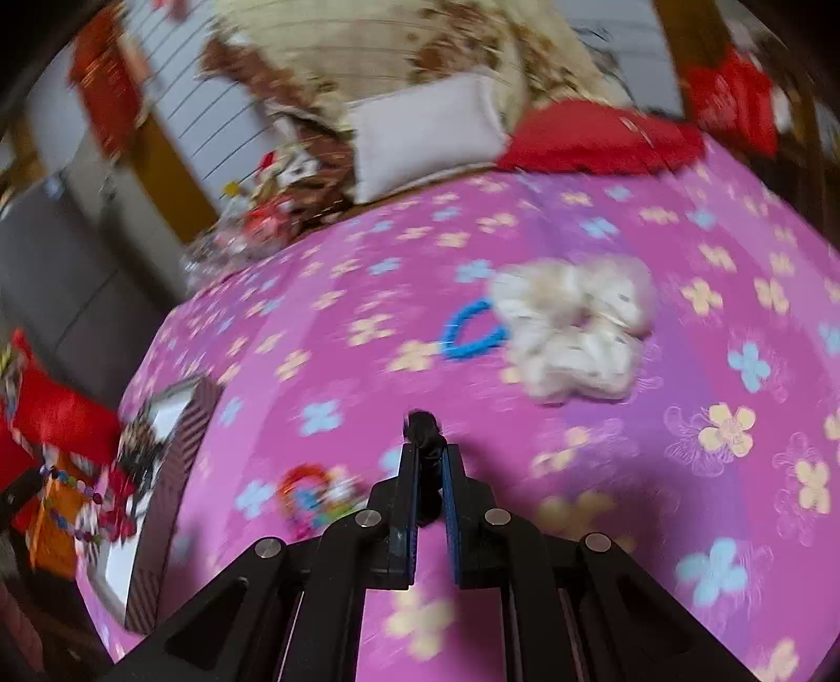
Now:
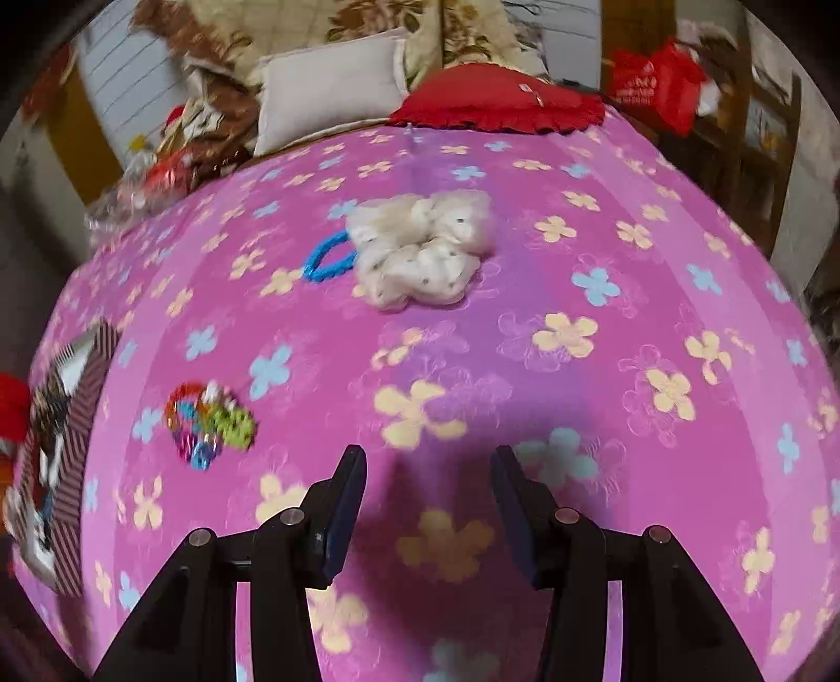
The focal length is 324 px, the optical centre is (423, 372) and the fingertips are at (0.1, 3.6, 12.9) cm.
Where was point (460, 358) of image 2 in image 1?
[630, 464]
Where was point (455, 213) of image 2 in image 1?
[615, 288]
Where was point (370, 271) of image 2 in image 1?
[528, 356]
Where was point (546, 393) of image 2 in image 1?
[711, 502]
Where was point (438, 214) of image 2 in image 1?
[595, 289]
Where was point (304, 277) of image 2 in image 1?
[441, 354]
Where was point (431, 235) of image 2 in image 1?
[587, 312]
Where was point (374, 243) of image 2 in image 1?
[528, 322]
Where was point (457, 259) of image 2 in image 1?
[623, 345]
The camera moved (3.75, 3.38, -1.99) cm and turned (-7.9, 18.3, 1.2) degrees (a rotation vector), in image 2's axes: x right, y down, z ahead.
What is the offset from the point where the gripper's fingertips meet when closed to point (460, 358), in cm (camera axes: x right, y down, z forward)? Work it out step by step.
Same point in image 1: (630, 464)
Lens distortion: too large to triangulate
Estimated depth ≈ 19.5 cm
Right of the camera = (x − centre x) × depth / focal length = (460 − 423) × 19.5 / 324 = 2.2 cm
Down from the camera = (y − centre y) × depth / focal length = (358 − 372) × 19.5 / 324 = -0.8 cm
From the fingertips = (right, down, depth) − fingertips = (2.2, -0.8, 19.5) − (0.1, 3.6, 12.9) = (2.1, -4.4, 6.6) cm
If I closed now, would that point be between the fingertips? no
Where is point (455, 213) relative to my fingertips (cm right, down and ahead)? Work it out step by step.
Same point in image 1: (615, 288)
Lens distortion: too large to triangulate
Estimated depth ≈ 20.9 cm
Right of the camera ≈ 2.3 cm
Down from the camera ≈ -11.3 cm
From the fingertips = (right, down, depth) − fingertips = (2.3, -11.3, 20.9) − (0.1, 3.6, 12.9) = (2.2, -14.9, 8.0) cm
If I closed now, would that point be between the fingertips? no
